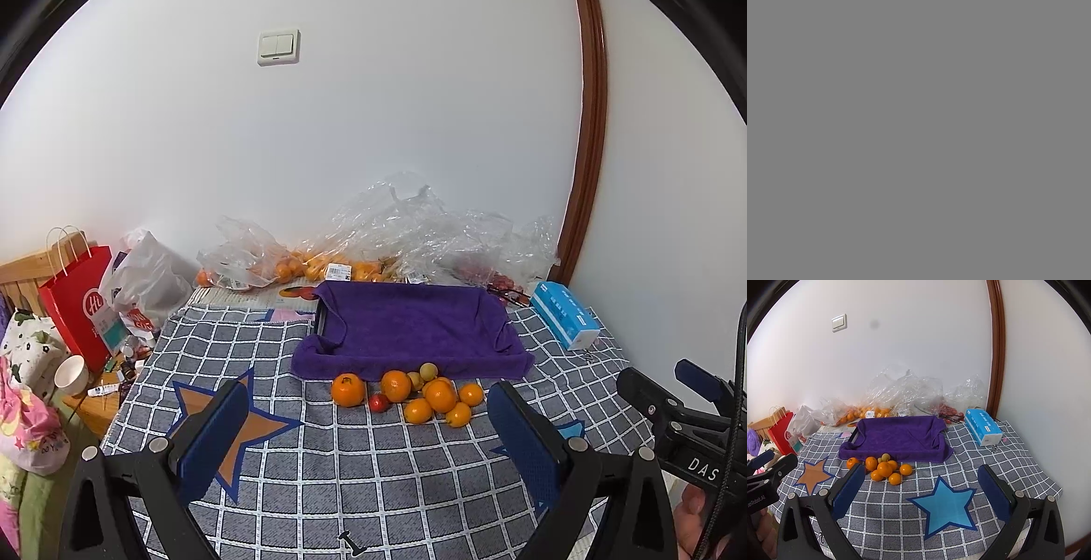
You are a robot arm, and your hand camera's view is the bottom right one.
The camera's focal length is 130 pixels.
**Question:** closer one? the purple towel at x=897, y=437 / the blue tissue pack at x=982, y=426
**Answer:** blue tissue pack

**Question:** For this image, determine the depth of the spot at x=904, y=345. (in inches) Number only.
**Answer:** 20.7

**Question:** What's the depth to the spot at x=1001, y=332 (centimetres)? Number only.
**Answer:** 44.1

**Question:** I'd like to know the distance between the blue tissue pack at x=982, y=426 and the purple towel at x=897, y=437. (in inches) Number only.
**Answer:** 11.9

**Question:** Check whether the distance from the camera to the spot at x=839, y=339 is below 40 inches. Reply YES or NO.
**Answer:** YES

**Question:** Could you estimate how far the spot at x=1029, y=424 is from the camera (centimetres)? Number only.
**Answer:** 41.4

